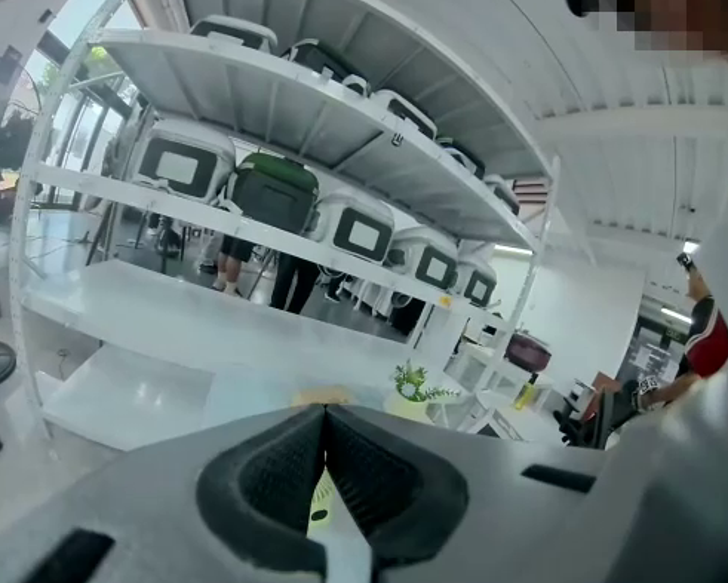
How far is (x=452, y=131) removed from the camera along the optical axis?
1.031 metres

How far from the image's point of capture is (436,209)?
117.5 centimetres

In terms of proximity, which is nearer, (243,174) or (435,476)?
(435,476)

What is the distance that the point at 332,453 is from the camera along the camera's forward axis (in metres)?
0.092

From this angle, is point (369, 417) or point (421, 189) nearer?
point (369, 417)

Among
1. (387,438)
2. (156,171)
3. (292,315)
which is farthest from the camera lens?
(292,315)

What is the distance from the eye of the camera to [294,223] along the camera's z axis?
0.716m

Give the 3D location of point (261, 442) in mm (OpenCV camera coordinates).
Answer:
(-32, 51, 60)

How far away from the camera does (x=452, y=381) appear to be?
122.6 centimetres

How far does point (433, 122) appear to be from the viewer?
31.31 inches

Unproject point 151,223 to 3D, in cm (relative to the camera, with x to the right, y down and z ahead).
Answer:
(-284.3, -97.4, 214.1)

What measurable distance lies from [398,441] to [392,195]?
1.282 m

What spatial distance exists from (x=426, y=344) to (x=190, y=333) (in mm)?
1482

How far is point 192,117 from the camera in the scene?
68.1 cm

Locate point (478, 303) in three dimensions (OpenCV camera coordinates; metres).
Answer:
(0.604, 0.061, 1.150)

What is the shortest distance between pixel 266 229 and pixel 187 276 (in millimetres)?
2419

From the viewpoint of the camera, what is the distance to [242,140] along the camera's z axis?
0.838 m

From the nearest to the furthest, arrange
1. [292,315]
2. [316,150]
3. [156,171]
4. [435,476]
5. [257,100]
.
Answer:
1. [435,476]
2. [156,171]
3. [257,100]
4. [316,150]
5. [292,315]

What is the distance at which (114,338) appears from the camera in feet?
1.163

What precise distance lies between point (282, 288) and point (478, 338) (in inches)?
161.08

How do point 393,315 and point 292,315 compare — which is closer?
point 292,315

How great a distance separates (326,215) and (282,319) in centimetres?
56.8

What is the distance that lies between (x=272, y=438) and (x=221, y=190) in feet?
2.449
